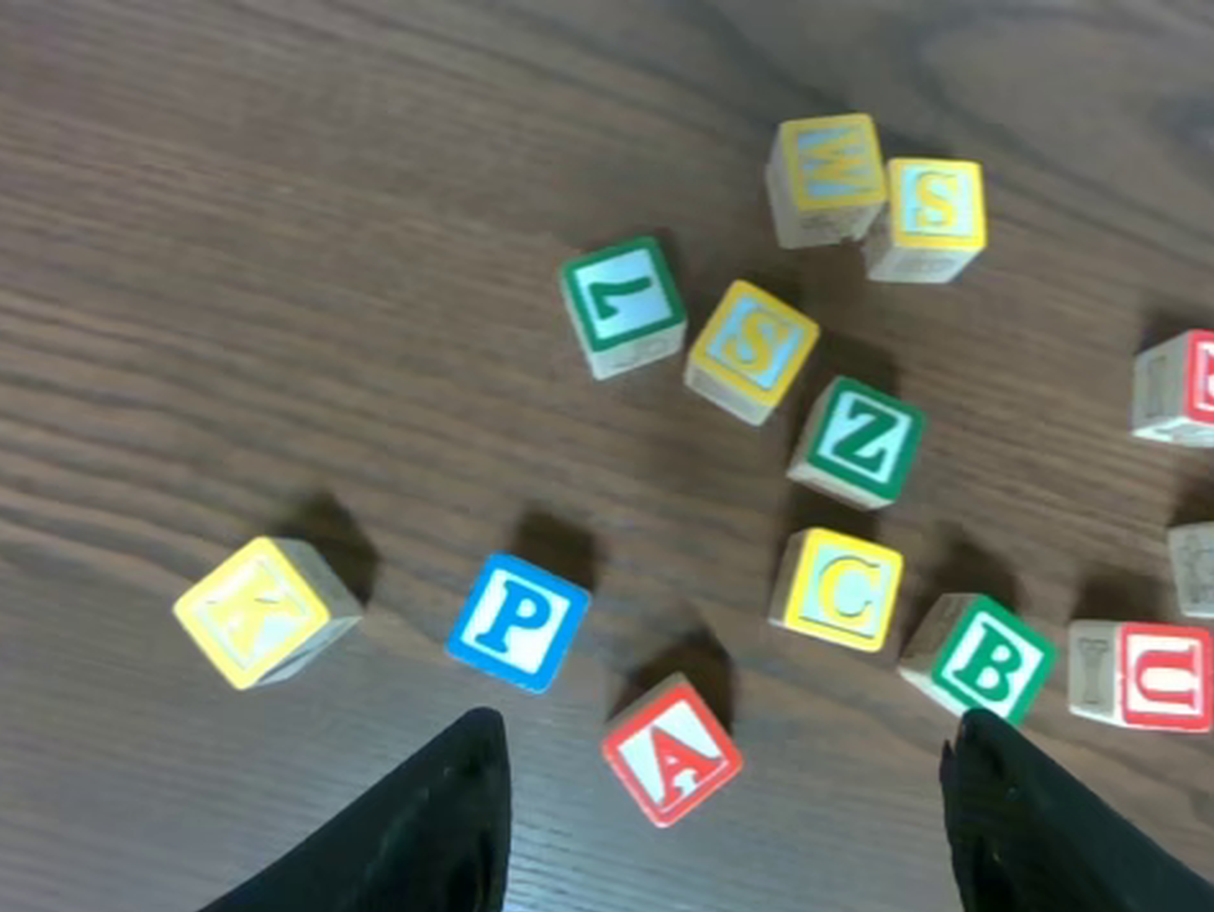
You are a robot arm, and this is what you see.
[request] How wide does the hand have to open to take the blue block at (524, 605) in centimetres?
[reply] 3.0
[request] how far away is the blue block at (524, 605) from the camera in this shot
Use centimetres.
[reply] 23.1
